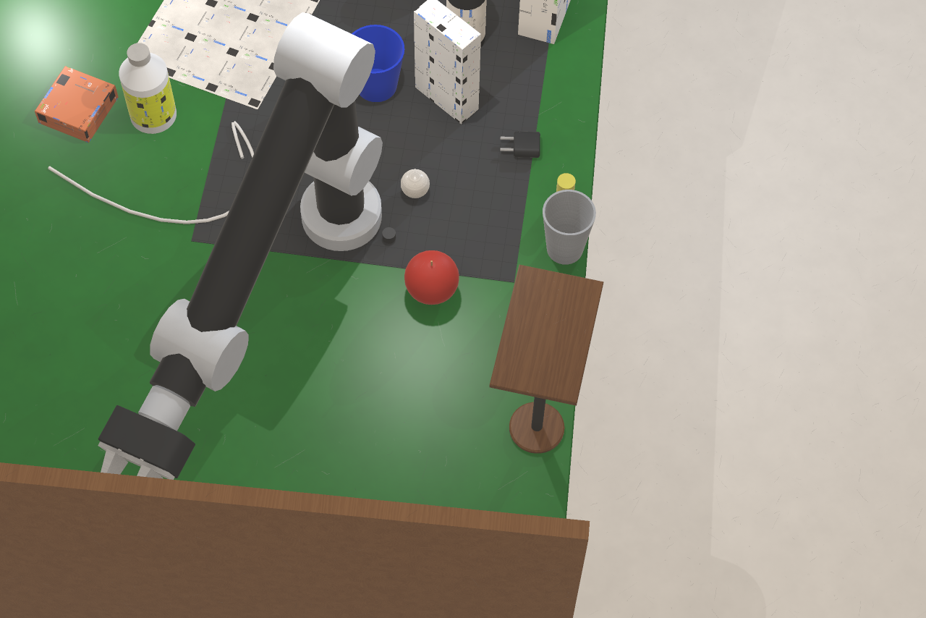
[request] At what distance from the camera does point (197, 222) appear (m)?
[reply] 2.49 metres.
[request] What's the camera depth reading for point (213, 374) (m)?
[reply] 2.21 metres.
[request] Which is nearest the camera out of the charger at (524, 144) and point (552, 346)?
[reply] Point (552, 346).
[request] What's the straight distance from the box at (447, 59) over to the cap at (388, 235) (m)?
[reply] 0.25 metres.
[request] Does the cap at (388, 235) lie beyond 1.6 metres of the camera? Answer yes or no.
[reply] Yes.
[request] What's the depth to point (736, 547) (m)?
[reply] 3.05 metres.
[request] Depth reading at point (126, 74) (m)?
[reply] 2.47 metres.
